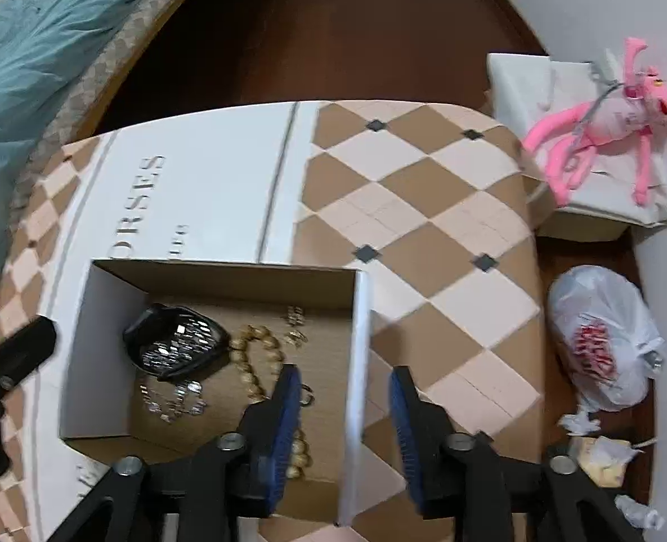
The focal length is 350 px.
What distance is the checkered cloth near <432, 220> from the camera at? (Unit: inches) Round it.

10 inches.

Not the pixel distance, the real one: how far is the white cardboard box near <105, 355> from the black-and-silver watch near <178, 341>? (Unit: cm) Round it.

6 centimetres

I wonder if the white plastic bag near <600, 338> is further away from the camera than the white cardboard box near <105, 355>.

Yes.

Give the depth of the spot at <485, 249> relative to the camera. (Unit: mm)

I'd estimate 230 millimetres.

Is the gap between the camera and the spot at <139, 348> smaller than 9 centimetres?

No.

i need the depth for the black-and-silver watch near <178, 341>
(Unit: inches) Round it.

About 9 inches.

